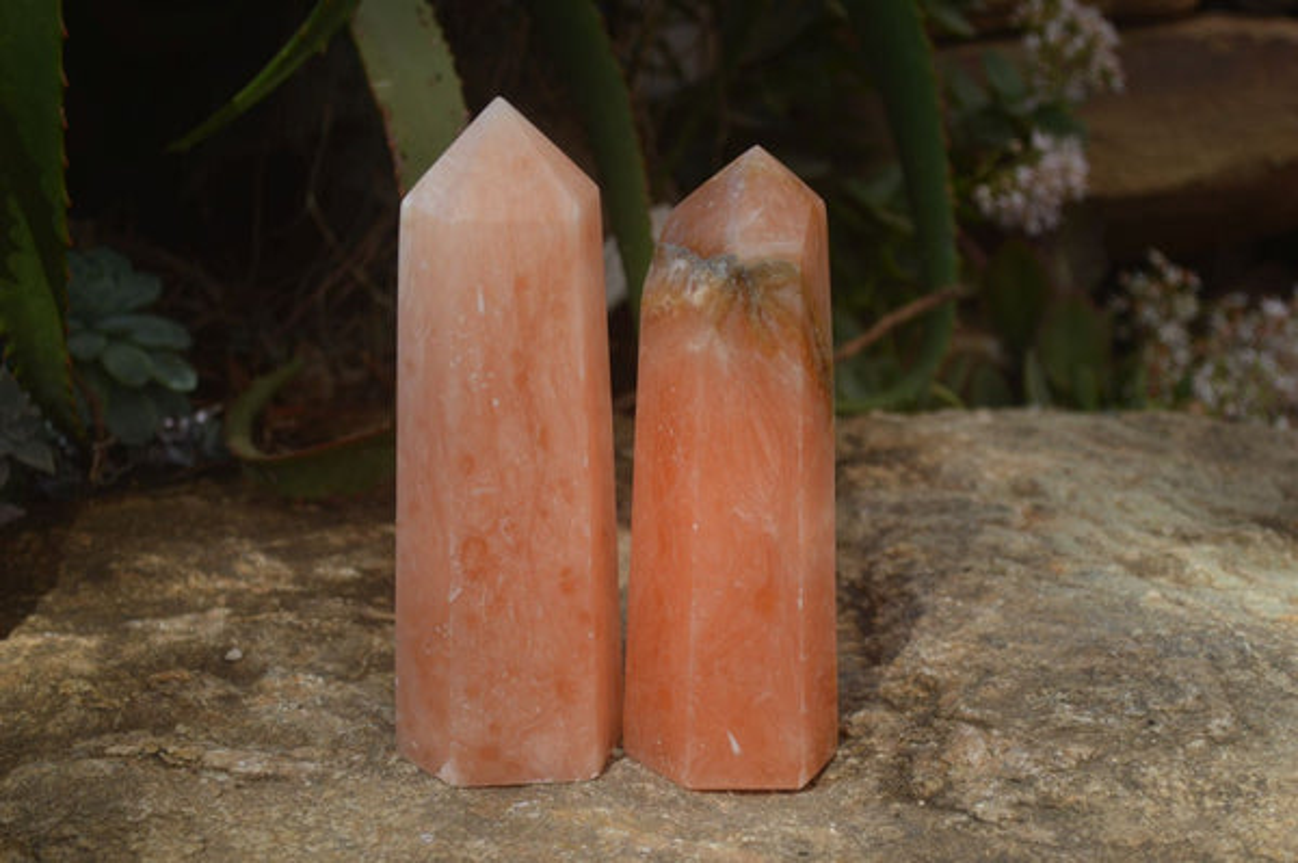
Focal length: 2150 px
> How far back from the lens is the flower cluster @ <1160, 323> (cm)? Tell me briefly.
Measured from the camera, the flower cluster @ <1160, 323> is 81.0 cm away.
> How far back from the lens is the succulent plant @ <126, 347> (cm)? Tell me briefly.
Measured from the camera, the succulent plant @ <126, 347> is 58.3 cm away.
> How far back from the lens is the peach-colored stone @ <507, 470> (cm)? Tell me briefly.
Measured from the camera, the peach-colored stone @ <507, 470> is 43.9 cm away.
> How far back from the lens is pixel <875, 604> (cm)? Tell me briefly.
Measured from the camera, pixel <875, 604> is 52.0 cm away.
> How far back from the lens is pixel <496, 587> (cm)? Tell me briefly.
Measured from the camera, pixel <496, 587> is 44.2 cm away.
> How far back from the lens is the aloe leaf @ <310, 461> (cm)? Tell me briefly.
Measured from the camera, the aloe leaf @ <310, 461> is 54.0 cm away.
